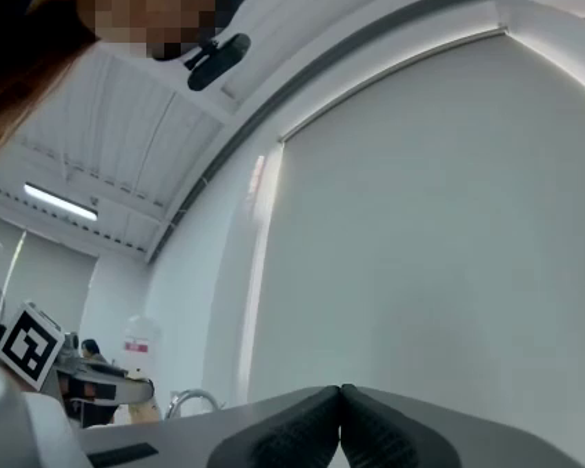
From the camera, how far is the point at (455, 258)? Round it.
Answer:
It's roughly 41 cm from the lens.
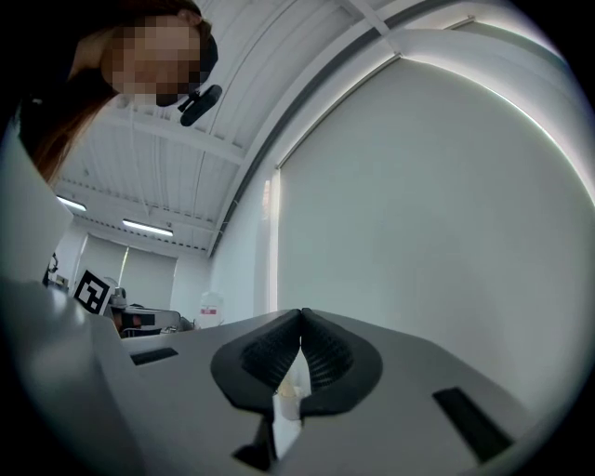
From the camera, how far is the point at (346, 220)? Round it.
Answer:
It's roughly 65 cm from the lens.
